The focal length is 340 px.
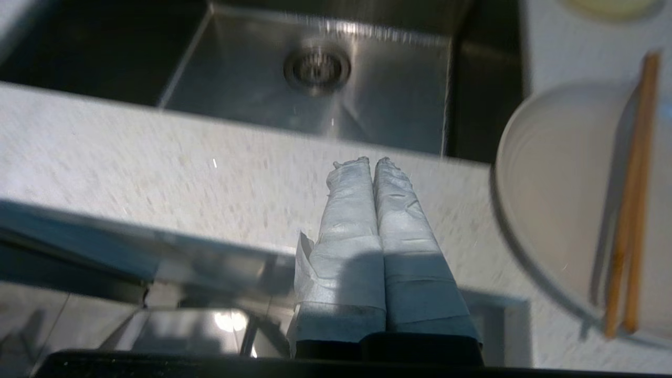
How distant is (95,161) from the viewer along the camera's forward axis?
0.267 meters

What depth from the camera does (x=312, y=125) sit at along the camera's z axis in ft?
1.778

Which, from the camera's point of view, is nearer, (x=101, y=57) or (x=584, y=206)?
(x=584, y=206)

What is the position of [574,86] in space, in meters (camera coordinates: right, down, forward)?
(0.188, -0.084, 0.268)

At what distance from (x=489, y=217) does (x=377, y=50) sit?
1.543 ft

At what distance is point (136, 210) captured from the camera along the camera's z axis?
251mm

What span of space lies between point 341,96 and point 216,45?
10.70 inches

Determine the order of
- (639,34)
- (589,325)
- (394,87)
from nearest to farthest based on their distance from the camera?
(589,325) < (639,34) < (394,87)

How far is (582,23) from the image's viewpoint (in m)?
0.331

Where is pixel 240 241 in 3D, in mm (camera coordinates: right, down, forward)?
(-70, 36, 240)

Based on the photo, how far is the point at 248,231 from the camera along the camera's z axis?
0.243m

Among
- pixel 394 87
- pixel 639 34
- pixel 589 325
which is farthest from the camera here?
pixel 394 87

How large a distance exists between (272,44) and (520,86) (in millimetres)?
470

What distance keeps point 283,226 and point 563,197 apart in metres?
0.202

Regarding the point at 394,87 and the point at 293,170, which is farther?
the point at 394,87

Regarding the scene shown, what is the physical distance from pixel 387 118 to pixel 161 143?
0.361m

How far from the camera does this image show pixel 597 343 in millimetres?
208

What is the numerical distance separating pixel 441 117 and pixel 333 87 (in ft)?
0.615

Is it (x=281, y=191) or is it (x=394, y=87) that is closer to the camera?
(x=281, y=191)

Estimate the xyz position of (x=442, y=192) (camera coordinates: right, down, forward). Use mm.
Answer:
(77, 1, 254)

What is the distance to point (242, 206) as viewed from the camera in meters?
0.251

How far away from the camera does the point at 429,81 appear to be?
58.3 cm

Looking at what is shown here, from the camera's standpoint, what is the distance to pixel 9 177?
26.0 cm
